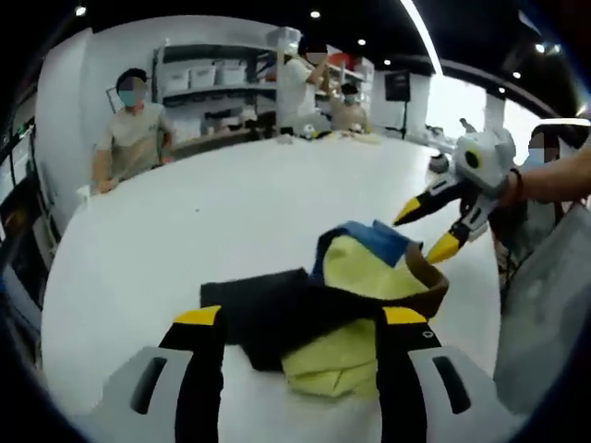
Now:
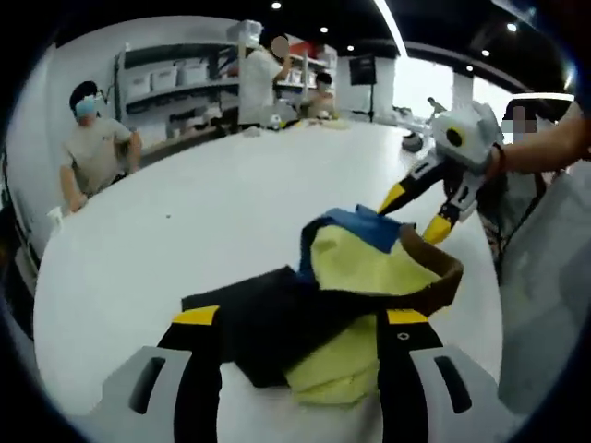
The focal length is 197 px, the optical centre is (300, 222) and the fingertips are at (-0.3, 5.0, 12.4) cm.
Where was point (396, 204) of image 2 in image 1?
[410, 217]
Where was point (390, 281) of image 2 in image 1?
[389, 292]
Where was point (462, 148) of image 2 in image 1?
[478, 170]
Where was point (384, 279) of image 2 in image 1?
[385, 290]
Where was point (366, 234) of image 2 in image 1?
[376, 248]
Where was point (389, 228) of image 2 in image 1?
[399, 244]
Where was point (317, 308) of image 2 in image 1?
[321, 307]
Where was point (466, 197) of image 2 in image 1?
[478, 218]
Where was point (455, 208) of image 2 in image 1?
[466, 227]
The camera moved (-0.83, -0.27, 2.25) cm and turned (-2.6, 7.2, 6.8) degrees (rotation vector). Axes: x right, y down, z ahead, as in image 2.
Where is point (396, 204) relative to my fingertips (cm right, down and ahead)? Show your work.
Same point in image 1: (410, 217)
Lens distortion: too large to triangulate
Estimated depth ≈ 23.3 cm
Right of the camera ≈ 12.5 cm
Down from the camera ≈ -2.4 cm
Offset = (right, down, depth) - fingertips = (12.5, -2.4, 23.3) - (-0.3, 5.0, 12.4) = (12.8, -7.4, 10.9) cm
Is that point where the fingertips would close? no
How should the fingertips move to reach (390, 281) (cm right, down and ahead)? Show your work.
Same point in image 1: (389, 292)
Lens distortion: too large to triangulate
Estimated depth ≈ 16.9 cm
Right of the camera ≈ 8.6 cm
Down from the camera ≈ 5.7 cm
Offset = (right, down, depth) - fingertips = (8.6, 5.7, 16.9) - (-0.3, 5.0, 12.4) = (8.9, 0.7, 4.5) cm
Is that point where the fingertips would close? no
